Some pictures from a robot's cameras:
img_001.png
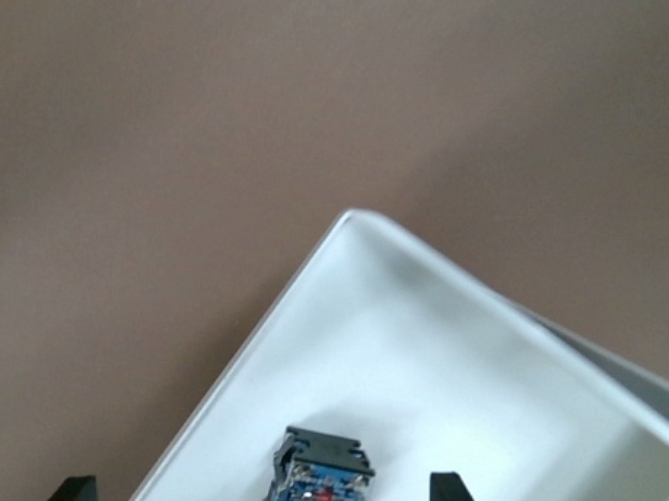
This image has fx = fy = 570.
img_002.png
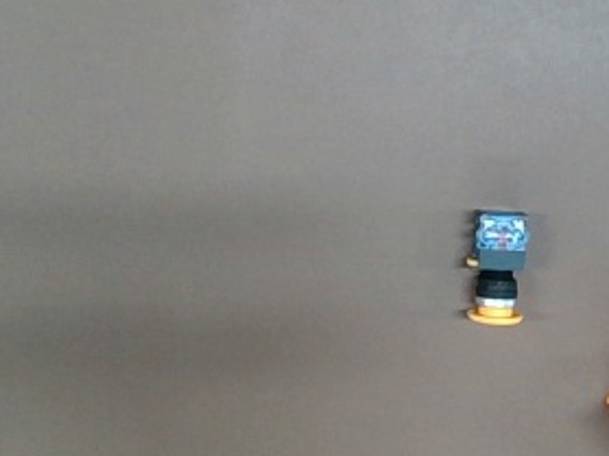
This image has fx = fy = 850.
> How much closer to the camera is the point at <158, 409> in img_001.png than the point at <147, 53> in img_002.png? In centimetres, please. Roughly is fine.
22 centimeters
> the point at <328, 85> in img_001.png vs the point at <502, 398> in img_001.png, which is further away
The point at <328, 85> in img_001.png
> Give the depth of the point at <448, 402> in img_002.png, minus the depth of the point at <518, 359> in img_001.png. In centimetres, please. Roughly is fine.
37 centimeters
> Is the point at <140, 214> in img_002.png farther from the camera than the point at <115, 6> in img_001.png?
Yes
